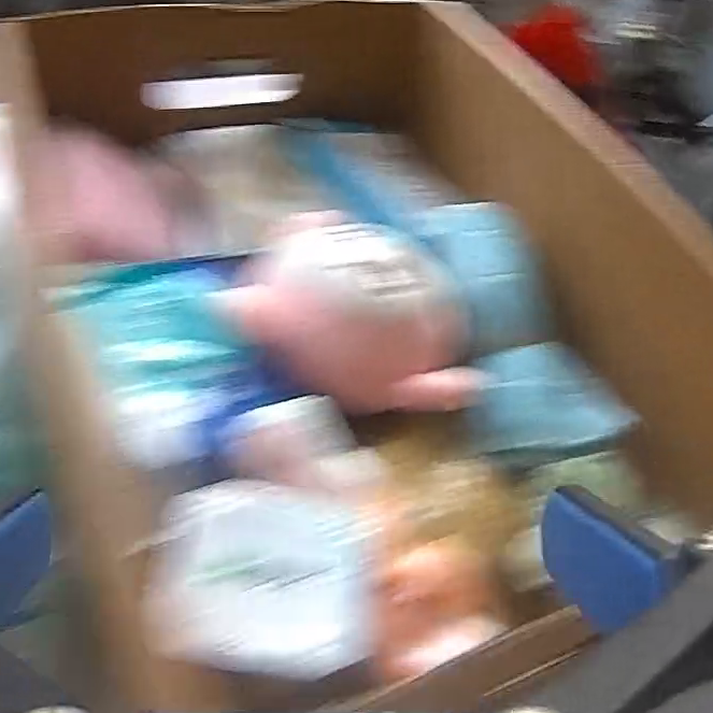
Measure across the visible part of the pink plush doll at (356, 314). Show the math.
Real size ≈ 10.7 cm
Edges: (276, 239), (456, 408)
Size in pixels = sqrt((456 - 276)^2 + (408 - 239)^2) = 247 px
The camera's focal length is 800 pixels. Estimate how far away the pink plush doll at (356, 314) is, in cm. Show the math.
Distance = focal length * real size / size in pixels = 800 * 10.7 / 247 = 34.7 cm
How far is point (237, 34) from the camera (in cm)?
46.1
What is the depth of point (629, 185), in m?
0.361
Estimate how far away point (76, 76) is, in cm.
44.0
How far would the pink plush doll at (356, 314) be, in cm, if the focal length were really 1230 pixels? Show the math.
Distance = focal length * real size / size in pixels = 1230 * 10.7 / 247 = 53.3 cm
